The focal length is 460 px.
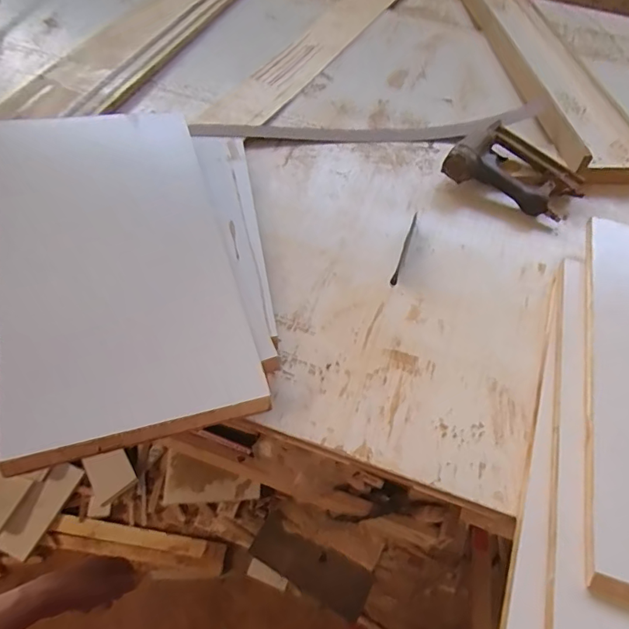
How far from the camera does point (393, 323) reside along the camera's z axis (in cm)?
70.0

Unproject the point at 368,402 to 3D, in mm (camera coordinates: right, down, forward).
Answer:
(75, 121, 623)

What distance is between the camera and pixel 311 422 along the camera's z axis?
0.610m

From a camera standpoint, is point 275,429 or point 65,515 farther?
point 65,515

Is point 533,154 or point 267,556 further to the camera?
point 267,556

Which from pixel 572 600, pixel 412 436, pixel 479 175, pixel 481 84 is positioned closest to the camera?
pixel 572 600

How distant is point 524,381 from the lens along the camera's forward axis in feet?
2.125

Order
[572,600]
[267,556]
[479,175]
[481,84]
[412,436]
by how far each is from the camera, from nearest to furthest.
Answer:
[572,600] → [412,436] → [479,175] → [481,84] → [267,556]

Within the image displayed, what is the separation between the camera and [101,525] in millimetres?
1191

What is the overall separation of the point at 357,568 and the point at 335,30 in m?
1.342

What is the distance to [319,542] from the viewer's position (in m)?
1.201

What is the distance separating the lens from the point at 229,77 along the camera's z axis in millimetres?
1091

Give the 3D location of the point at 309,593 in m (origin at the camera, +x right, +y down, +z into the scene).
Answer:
(-0.012, 0.711, 1.149)

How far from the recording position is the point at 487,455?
589mm

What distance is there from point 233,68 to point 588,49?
3.098 ft

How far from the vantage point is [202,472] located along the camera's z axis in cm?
124.1

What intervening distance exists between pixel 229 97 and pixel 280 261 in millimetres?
435

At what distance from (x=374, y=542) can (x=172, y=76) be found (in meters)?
1.219

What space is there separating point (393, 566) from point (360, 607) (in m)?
0.129

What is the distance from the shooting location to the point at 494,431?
60.8cm

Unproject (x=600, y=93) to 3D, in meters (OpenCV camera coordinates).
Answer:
(0.620, -0.475, 1.015)

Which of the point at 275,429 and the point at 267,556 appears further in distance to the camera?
the point at 267,556

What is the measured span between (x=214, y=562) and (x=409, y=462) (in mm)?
826
